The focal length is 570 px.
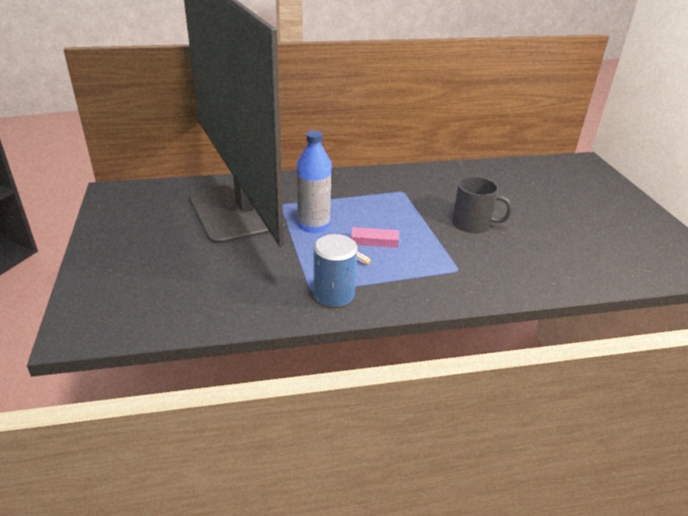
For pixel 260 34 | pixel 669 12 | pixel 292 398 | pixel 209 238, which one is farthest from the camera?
pixel 669 12

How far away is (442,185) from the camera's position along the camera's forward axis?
1388 mm

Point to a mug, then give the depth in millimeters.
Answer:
(477, 207), 1182 millimeters

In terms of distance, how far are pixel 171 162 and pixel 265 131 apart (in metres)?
0.640

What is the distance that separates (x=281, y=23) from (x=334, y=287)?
1.945 m

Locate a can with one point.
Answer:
(335, 270)

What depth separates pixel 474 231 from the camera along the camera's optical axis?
3.992 ft

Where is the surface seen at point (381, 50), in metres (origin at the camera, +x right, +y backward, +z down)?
(0.093, -1.402, -0.511)

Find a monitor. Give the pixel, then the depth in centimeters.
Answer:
[236,111], 104.9 centimeters

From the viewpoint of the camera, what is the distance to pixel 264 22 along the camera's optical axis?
802mm

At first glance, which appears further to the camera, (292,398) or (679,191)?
(679,191)

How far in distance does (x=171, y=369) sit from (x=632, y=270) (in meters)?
1.325

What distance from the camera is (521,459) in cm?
65.8

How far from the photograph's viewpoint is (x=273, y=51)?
795 millimetres

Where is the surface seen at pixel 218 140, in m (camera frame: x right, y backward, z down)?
(-0.275, -1.246, -0.257)

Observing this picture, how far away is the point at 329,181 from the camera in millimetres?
1150

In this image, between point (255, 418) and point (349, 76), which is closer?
point (255, 418)

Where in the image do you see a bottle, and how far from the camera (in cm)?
[313, 186], 113.2 cm

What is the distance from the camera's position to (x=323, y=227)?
1.200 metres

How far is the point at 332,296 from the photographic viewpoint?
991 millimetres

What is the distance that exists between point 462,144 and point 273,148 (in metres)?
0.851
